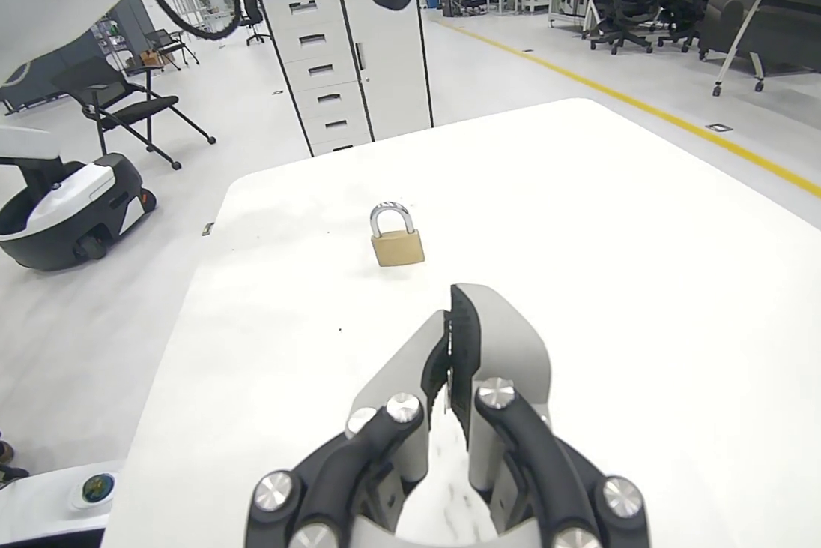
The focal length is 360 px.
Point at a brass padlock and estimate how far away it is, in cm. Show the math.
Position in the image: (396, 248)
Endpoints: (371, 239), (415, 229)
Size in the image = sqrt((415 - 371)^2 + (239 - 229)^2) = 45 px
True size: about 4.1 cm
Depth = focal length * true size / size in the image = 360 * 4.1 / 45 = 32.8 cm
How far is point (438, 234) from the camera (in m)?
0.366
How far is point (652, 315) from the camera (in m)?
0.252
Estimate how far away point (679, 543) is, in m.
0.156
